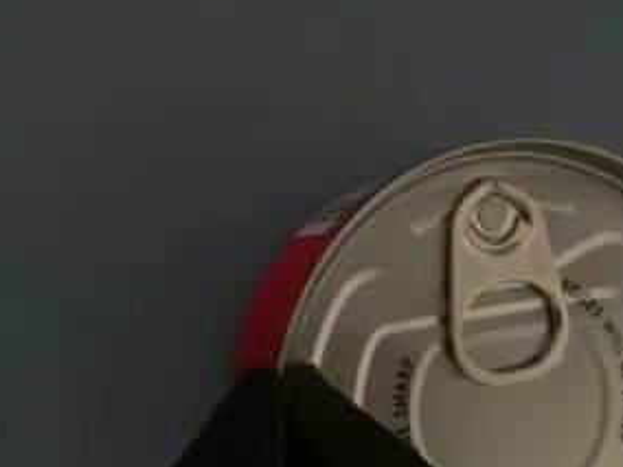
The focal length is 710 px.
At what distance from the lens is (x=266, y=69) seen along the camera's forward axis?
134 millimetres

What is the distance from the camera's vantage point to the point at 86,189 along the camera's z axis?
12.3 cm

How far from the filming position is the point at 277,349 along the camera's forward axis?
0.356ft

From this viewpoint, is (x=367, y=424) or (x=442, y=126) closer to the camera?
(x=367, y=424)

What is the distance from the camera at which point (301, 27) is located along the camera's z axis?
13.6 centimetres

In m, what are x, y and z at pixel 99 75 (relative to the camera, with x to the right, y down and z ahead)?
(-0.038, -0.028, 0.125)

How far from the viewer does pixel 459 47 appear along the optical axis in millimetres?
146

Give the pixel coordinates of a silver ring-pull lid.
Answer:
(516, 349)

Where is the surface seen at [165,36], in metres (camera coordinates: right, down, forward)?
(-0.027, -0.036, 0.128)

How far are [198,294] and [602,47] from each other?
0.10 m

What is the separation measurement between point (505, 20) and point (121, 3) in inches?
2.94

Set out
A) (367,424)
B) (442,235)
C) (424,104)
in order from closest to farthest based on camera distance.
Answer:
(367,424)
(442,235)
(424,104)

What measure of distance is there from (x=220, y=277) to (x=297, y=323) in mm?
26

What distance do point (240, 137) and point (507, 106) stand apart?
2.14 inches

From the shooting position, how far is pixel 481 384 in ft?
0.39

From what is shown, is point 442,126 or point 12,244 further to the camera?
point 442,126

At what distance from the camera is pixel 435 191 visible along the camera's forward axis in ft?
0.39

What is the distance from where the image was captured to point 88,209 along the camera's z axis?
12.3 cm
